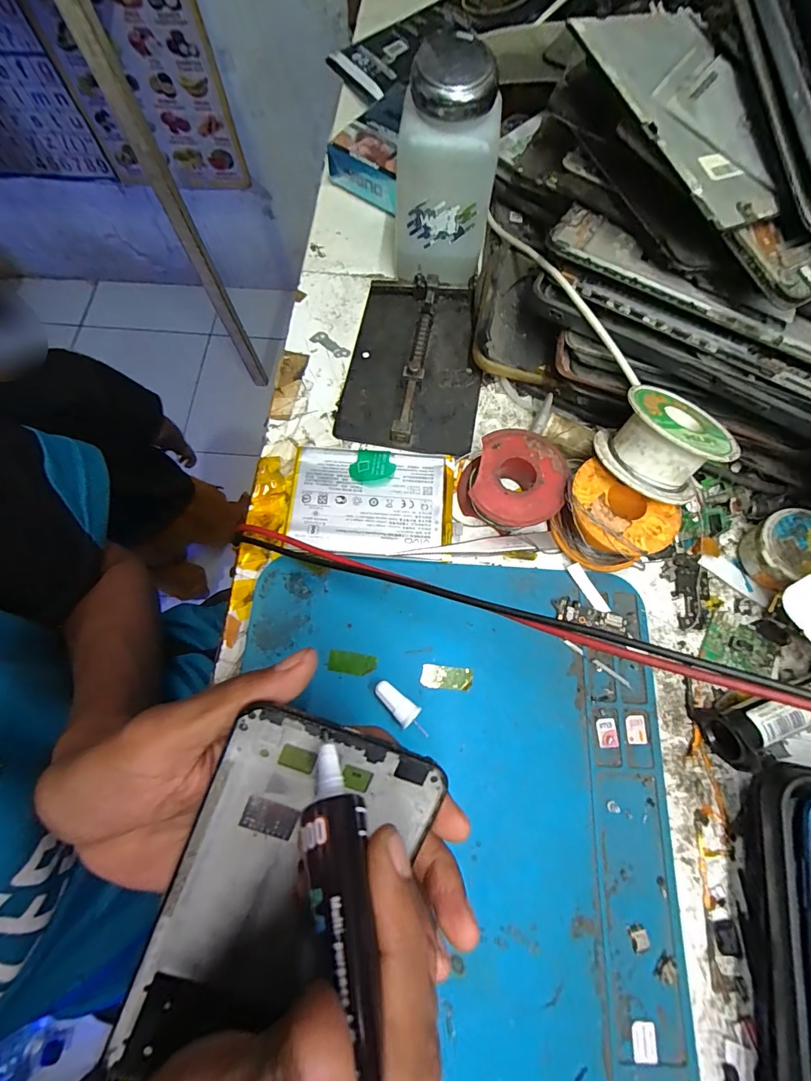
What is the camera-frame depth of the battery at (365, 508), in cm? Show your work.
Edges: (291, 501), (443, 501)
True span across the line of sight ~ 8.1 cm
Span in the image = 443 - 291 = 152 px
Focal length ~ 440 px
Depth = focal length * true span / span in the image = 440 * 8.1 / 152 = 23.4 cm
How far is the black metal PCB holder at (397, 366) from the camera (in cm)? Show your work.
Edges: (422, 278), (422, 454)
True span across the line of sight ~ 10.5 cm
Span in the image = 454 - 278 = 176 px
Depth = focal length * true span / span in the image = 440 * 10.5 / 176 = 26.2 cm
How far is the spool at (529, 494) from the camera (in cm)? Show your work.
Edges: (458, 481), (568, 481)
True span across the line of sight ~ 5.7 cm
Span in the image = 568 - 458 = 110 px
Depth = focal length * true span / span in the image = 440 * 5.7 / 110 = 22.8 cm
